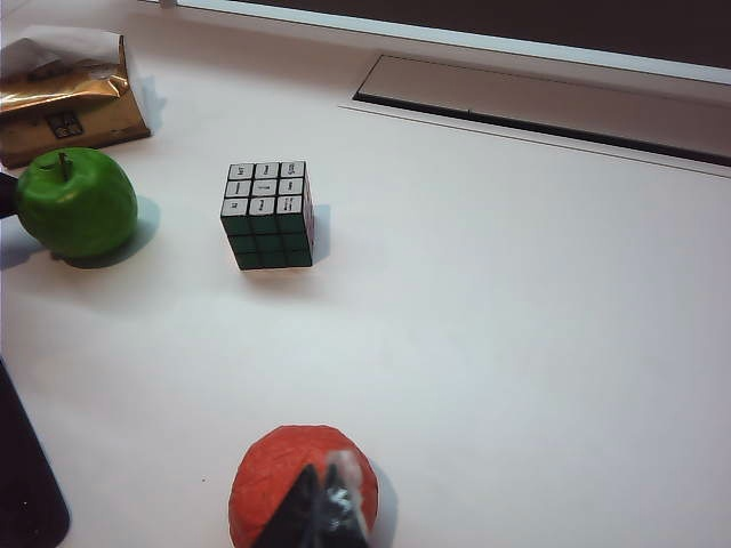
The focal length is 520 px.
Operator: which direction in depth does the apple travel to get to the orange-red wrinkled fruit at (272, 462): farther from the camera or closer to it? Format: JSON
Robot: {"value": "closer"}
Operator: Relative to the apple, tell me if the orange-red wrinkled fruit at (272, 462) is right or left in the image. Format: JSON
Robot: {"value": "right"}
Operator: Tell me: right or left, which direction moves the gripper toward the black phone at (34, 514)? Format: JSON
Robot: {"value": "left"}
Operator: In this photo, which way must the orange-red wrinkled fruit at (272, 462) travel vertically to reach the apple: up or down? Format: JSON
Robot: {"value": "up"}
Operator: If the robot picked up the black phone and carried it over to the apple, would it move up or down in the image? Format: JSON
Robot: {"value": "up"}
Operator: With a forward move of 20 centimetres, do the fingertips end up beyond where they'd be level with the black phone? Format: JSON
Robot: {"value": true}
